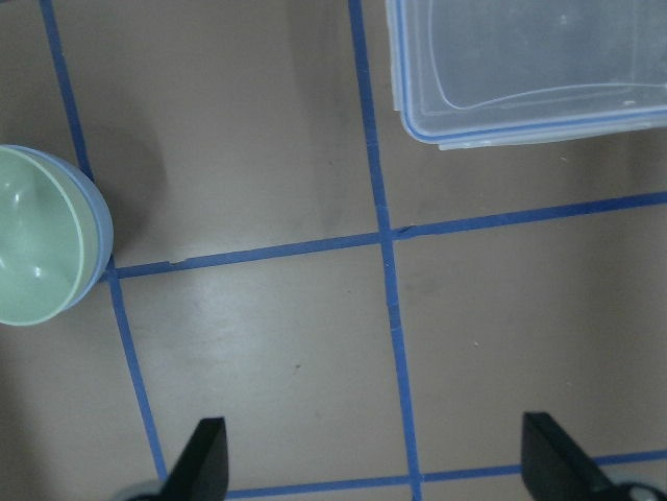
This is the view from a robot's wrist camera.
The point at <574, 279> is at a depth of 40 centimetres.
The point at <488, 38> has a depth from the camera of 37 centimetres.
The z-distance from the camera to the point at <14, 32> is 39 centimetres.
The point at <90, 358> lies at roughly 45 centimetres from the camera.
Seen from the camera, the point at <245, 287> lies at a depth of 42 centimetres.
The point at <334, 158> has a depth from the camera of 39 centimetres.
